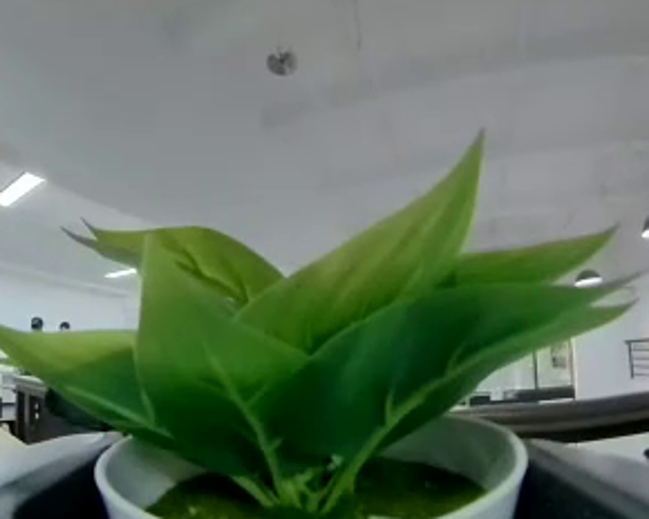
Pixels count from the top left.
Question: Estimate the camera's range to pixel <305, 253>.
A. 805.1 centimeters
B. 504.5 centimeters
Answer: B. 504.5 centimeters

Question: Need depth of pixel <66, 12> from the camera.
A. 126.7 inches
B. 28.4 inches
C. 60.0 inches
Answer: C. 60.0 inches

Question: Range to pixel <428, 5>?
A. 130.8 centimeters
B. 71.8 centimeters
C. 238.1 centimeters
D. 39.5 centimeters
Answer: C. 238.1 centimeters

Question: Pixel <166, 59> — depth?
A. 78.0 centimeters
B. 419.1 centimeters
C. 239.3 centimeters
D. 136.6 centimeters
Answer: C. 239.3 centimeters

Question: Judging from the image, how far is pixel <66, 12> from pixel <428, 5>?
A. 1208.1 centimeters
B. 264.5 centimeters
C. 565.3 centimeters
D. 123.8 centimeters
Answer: B. 264.5 centimeters

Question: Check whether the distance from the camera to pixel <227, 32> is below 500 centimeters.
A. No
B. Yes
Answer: B. Yes

